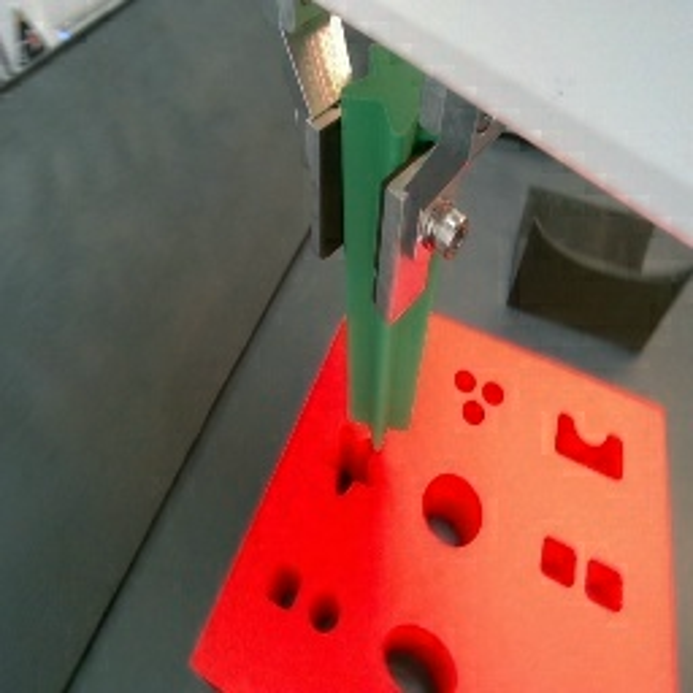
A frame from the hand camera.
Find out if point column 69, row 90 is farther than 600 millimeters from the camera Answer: No
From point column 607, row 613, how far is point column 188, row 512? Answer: About 26.8 centimeters
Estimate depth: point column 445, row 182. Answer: About 10.6 centimeters
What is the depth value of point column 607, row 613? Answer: About 22.8 centimeters
